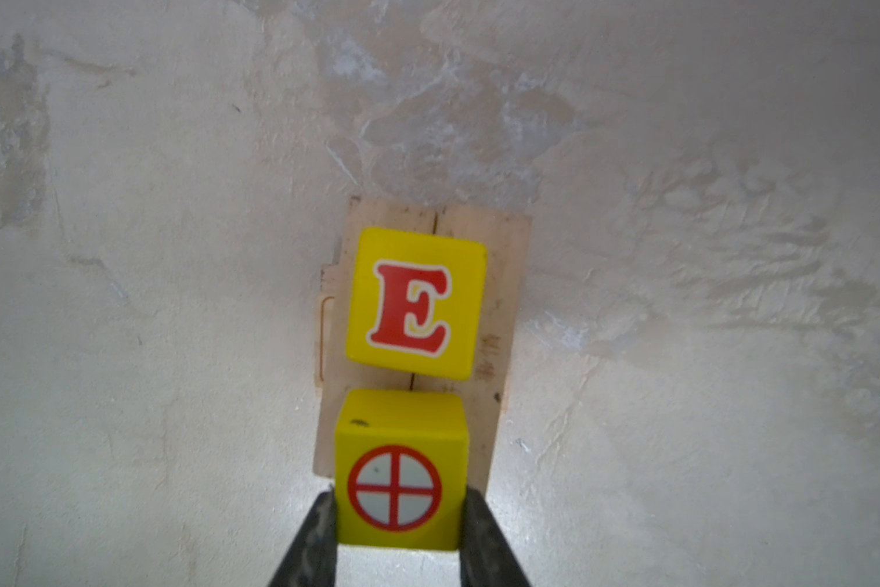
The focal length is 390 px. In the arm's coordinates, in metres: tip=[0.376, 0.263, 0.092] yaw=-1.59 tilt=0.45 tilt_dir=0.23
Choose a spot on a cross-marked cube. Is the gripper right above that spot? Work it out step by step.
Cross-marked cube: pixel (399, 466)
Going straight down, the gripper lands at: (393, 520)
Error right in the picture ≈ 0.002 m
Error up in the picture ≈ 0.015 m
Picture right, in the arm's axes = (cos(yaw), sin(yaw)) = (cos(-1.59), sin(-1.59)) = (-0.019, -1.000)
Picture up, in the arm's axes = (-sin(yaw), cos(yaw)) = (1.000, -0.019)
Move = error right · picture right + error up · picture up = 0.002 · (-0.019, -1.000) + 0.015 · (1.000, -0.019) = (0.015, -0.002) m
New position = tip + move = (0.376, 0.263) + (0.015, -0.002) = (0.391, 0.261) m
Distance to move = √(0.015² + (-0.002)²) = 0.015 m
Lined up (within 0.02 m)? 0.015 < 0.02, so yes
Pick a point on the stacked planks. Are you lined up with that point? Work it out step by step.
Stacked planks: pixel (508, 255)
Going straight down, the gripper lands at: (393, 520)
Error right in the picture ≈ 0.029 m
Error up in the picture ≈ 0.060 m
Picture right, in the arm's axes = (cos(yaw), sin(yaw)) = (cos(-1.59), sin(-1.59)) = (-0.019, -1.000)
Picture up, in the arm's axes = (-sin(yaw), cos(yaw)) = (1.000, -0.019)
Move = error right · picture right + error up · picture up = 0.029 · (-0.019, -1.000) + 0.060 · (1.000, -0.019) = (0.059, -0.030) m
New position = tip + move = (0.376, 0.263) + (0.059, -0.030) = (0.435, 0.233) m
Distance to move = √(0.059² + (-0.030)²) = 0.066 m
Lined up (within 0.02 m)? 0.066 ≥ 0.02, so no
